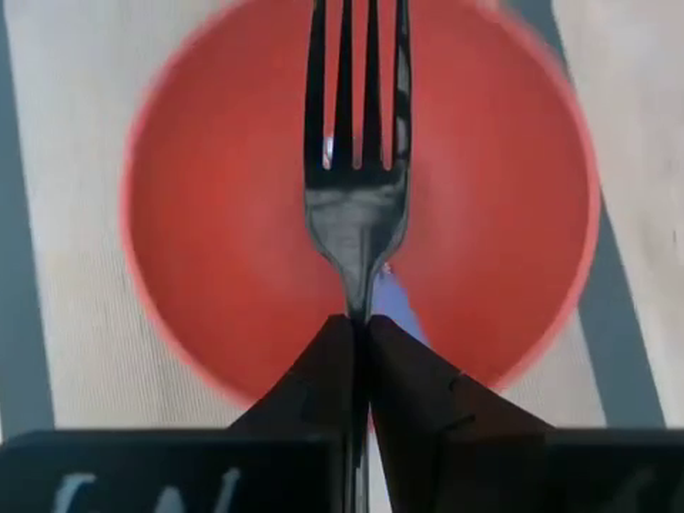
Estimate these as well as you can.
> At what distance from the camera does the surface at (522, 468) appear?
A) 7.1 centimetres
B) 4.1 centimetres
B
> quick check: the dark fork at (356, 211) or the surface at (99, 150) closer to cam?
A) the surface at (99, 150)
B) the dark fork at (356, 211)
B
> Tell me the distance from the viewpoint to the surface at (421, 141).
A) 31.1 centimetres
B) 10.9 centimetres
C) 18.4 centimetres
C
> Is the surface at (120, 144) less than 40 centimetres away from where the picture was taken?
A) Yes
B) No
A
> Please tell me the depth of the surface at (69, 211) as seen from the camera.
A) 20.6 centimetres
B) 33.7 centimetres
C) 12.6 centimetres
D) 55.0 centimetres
A
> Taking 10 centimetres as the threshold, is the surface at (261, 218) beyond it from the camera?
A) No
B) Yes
B
